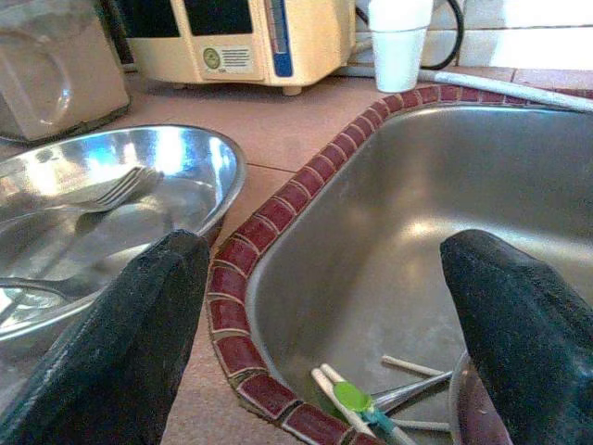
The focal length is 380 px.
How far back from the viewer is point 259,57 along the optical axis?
33.2 cm

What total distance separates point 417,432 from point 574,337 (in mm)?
226

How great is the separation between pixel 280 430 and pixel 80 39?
0.356 metres

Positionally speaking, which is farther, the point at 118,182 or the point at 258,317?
the point at 118,182

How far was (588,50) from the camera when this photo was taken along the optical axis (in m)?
0.354

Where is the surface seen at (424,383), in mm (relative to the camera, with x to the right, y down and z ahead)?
(91, 118, 265)

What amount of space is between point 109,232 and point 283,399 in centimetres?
14.9

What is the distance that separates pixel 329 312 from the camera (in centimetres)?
28.3

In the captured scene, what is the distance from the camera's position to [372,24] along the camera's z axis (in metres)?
0.329

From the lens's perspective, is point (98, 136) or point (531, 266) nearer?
point (531, 266)

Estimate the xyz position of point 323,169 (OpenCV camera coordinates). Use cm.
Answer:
(1.8, -3.4, 25.8)

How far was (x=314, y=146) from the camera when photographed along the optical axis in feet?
0.924

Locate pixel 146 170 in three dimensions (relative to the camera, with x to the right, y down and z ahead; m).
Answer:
(-0.099, -0.032, 0.242)

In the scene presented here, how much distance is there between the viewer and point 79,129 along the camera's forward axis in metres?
0.341

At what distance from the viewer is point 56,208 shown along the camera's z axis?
0.236 meters

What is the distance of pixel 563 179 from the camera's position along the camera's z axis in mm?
328

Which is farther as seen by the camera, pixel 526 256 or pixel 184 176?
pixel 184 176

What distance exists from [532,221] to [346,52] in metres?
0.250

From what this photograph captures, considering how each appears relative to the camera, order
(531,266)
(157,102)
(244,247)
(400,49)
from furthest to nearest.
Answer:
(157,102), (400,49), (244,247), (531,266)

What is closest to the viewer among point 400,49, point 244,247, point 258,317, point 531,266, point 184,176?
point 531,266

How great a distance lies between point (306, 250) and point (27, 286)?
148 millimetres

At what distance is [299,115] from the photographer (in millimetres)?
333

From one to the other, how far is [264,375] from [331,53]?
30.4 cm
